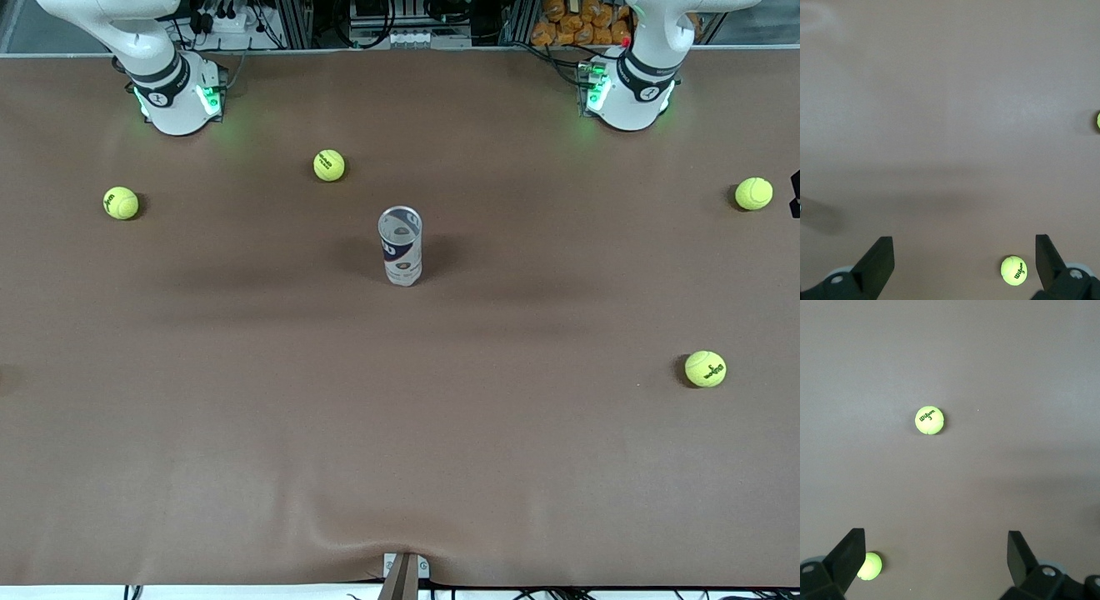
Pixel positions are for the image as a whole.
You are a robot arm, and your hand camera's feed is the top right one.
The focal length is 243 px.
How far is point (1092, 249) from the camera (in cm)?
64.8
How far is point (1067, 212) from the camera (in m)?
0.64
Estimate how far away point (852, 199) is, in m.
0.66
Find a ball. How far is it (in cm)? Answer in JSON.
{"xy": [1013, 270], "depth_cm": 60.2}
